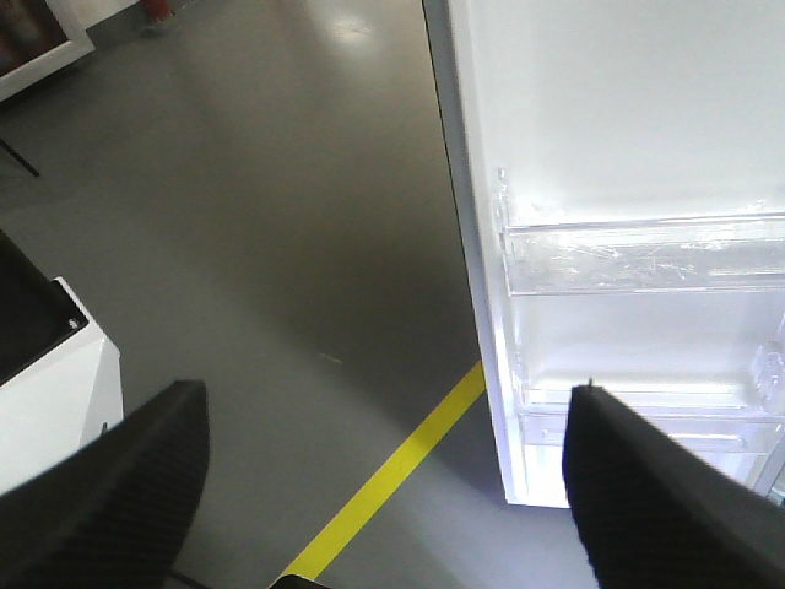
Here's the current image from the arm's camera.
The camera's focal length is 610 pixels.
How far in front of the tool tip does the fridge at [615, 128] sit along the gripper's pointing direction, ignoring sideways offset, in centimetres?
39.8 centimetres
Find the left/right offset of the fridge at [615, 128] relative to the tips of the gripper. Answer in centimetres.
right: 18.1 centimetres
